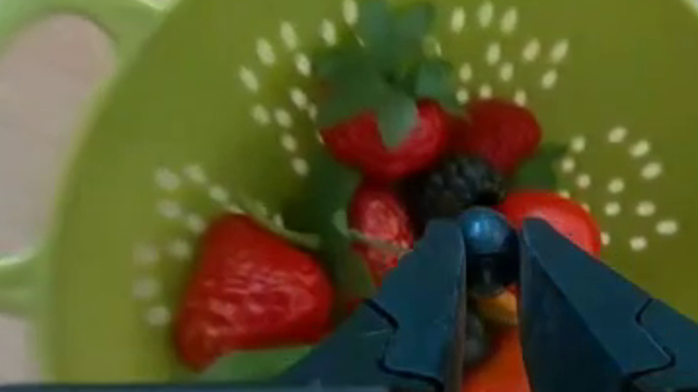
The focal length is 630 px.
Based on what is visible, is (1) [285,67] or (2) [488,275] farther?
(1) [285,67]

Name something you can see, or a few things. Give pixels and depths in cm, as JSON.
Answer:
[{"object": "lime-green bowl", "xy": [211, 92], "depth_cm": 13.1}, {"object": "small dark-blue berry", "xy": [486, 229], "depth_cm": 10.9}]

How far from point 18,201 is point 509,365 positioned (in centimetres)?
12.6

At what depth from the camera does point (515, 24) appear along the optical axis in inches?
5.57

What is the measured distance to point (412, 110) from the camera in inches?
5.62

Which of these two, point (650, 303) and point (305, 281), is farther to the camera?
point (305, 281)

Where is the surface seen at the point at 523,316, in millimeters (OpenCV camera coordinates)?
(26, 18, 94)

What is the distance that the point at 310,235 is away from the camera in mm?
151

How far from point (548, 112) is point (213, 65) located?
82 millimetres

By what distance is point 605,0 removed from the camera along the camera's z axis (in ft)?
0.43

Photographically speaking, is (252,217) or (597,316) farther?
(252,217)

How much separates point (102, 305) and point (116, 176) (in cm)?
2.4

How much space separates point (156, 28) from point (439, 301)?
0.07 metres

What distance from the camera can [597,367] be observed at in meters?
0.06

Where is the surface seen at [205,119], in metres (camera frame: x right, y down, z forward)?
(-0.028, -0.016, 0.133)

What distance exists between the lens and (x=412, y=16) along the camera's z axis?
5.44 inches

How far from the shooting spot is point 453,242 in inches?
3.77

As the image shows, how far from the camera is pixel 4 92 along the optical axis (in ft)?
0.56
